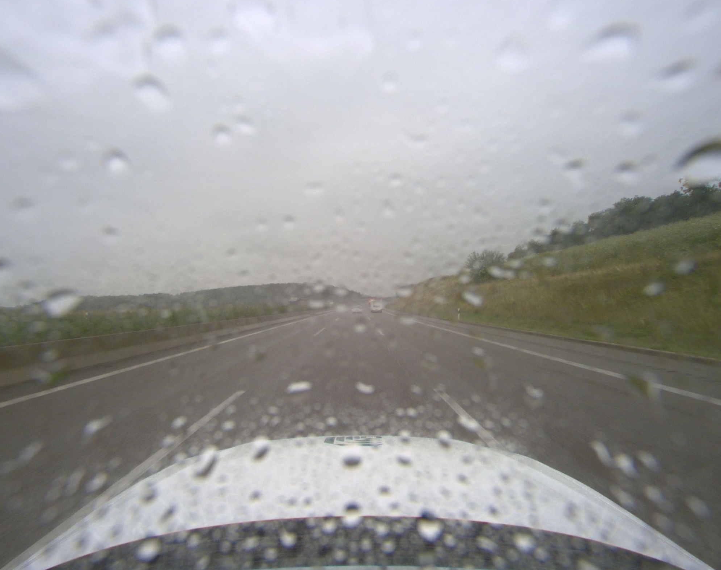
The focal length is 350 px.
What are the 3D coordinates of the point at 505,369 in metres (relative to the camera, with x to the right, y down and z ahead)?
(3.24, 1.89, 7.94)

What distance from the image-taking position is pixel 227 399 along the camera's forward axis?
5.64 metres

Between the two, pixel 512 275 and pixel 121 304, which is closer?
pixel 121 304

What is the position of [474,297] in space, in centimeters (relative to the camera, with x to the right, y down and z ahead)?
(1363, 152, 4270)

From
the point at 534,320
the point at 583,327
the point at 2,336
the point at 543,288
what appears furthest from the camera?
the point at 543,288

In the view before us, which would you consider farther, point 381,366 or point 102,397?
point 381,366

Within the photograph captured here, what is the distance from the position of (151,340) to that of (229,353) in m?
3.00

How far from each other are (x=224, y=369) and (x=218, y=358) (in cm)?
179

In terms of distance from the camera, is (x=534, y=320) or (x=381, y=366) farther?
(x=534, y=320)

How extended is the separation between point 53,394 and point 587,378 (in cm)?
1014

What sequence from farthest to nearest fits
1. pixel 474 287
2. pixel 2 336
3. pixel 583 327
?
pixel 474 287 > pixel 583 327 > pixel 2 336

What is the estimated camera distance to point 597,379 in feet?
22.1

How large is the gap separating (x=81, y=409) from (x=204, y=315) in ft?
43.1

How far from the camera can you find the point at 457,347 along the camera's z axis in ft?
39.5

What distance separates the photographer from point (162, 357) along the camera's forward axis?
10.5 meters

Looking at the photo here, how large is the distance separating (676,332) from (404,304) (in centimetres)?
4967

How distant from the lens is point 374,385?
21.0 feet

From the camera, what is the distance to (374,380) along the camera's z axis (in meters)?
6.87

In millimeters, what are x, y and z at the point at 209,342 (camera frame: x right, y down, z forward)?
(-6606, 2506, 14946)

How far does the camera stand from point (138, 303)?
12373mm

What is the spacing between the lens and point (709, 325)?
12.3 m

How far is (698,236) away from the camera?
24.8 m

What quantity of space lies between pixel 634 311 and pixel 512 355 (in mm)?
10303
